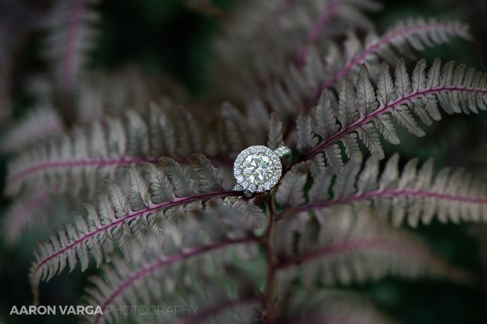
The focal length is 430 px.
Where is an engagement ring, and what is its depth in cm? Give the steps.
Location: (257, 170)
Edges: (223, 202), (286, 146)
Span in the image = sqrt((286 - 223)^2 + (202 - 146)^2) = 84 px
Physical span ≈ 1.8 cm
Depth = focal length * physical span / span in the image = 430 * 1.8 / 84 = 9.2 cm
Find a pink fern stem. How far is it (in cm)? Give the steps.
Location: (96, 164)
Edges: (8, 177), (231, 160)
Span in the image = sqrt((231 - 8)^2 + (177 - 160)^2) = 224 px
Physical span ≈ 5.8 cm
Depth = focal length * physical span / span in the image = 430 * 5.8 / 224 = 11.1 cm
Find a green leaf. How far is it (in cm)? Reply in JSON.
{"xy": [274, 132], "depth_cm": 9.4}
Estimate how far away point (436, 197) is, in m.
0.093
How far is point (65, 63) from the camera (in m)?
0.146
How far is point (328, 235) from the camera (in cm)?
11.0
